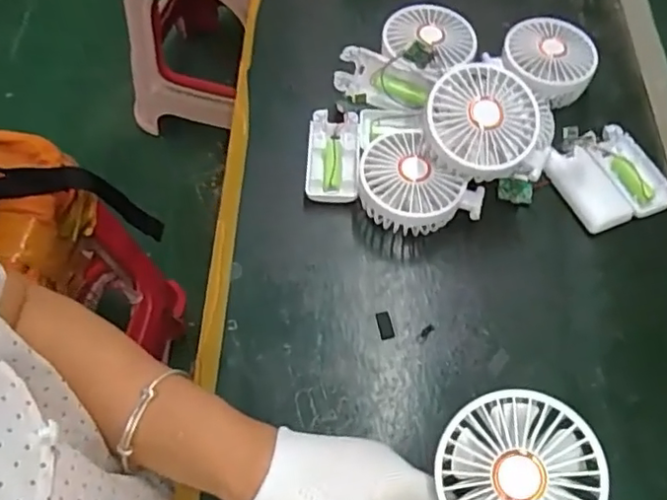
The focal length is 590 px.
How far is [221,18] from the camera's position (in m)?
1.59

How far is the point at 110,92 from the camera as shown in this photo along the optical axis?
4.980ft

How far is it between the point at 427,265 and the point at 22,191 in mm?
464

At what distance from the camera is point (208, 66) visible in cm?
166.4

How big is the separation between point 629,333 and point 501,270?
0.12 metres

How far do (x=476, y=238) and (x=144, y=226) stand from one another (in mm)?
431

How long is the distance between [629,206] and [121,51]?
141.9 centimetres

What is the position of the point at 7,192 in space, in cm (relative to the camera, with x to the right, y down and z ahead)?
(-34.8, -6.0, 67.2)

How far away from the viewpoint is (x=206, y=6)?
1567mm

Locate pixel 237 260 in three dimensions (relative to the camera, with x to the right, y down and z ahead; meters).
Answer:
(-0.076, 0.010, 0.490)

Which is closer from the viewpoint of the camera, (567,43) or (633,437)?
(633,437)

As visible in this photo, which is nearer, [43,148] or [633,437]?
[633,437]

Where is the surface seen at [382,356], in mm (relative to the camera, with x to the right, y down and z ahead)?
(39, 82, 448)

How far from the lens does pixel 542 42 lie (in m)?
0.56

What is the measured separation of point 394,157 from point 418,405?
198 mm

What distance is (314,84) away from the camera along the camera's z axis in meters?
0.61

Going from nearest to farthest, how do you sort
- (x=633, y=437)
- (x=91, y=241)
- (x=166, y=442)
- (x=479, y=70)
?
1. (x=166, y=442)
2. (x=633, y=437)
3. (x=479, y=70)
4. (x=91, y=241)

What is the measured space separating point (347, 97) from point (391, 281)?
0.19m

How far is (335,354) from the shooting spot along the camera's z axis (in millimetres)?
449

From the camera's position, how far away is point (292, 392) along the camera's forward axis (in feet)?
1.44

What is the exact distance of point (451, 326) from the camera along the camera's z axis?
1.497ft

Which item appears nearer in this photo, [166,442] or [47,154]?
[166,442]

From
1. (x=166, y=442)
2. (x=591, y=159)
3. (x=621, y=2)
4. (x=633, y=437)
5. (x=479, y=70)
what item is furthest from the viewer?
(x=621, y=2)
